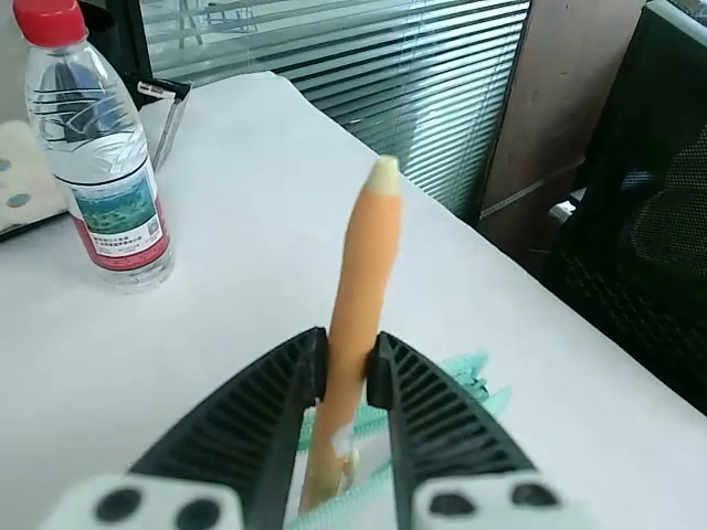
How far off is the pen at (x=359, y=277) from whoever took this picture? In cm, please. 12.3 centimetres
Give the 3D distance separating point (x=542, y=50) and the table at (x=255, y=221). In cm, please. 76.7 centimetres
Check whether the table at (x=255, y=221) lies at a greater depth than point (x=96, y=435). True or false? True
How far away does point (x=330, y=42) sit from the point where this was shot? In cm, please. 75.3 centimetres
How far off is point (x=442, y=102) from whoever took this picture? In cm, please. 97.5 centimetres
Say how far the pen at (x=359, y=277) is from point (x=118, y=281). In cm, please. 34.2 centimetres
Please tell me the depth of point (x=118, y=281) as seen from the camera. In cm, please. 40.3 centimetres
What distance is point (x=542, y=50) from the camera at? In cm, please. 97.9 centimetres
